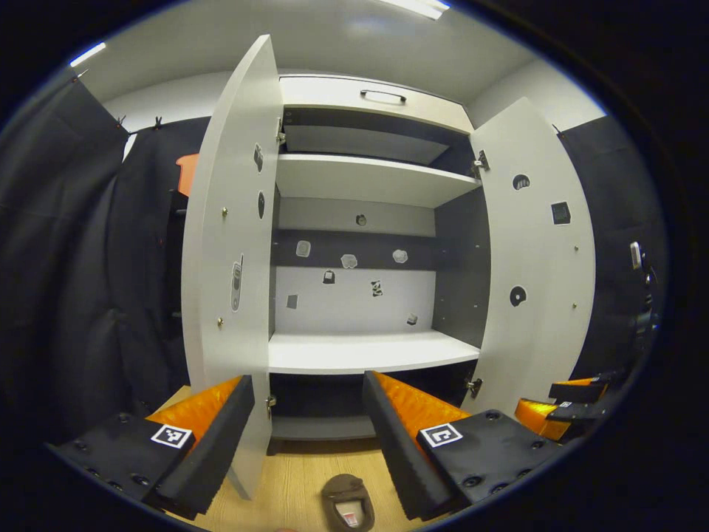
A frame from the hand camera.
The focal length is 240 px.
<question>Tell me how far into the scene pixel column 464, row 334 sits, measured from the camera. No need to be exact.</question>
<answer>Approximately 0.57m.</answer>
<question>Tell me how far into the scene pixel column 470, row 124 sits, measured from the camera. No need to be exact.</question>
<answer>Approximately 0.51m.</answer>
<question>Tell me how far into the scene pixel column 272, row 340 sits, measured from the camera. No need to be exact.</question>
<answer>Approximately 0.55m.</answer>
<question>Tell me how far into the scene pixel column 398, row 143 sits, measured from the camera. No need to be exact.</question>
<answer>Approximately 0.63m.</answer>
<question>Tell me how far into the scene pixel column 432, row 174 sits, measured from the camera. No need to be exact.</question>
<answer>Approximately 0.50m.</answer>
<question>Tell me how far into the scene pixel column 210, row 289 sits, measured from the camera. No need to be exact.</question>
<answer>Approximately 0.15m.</answer>
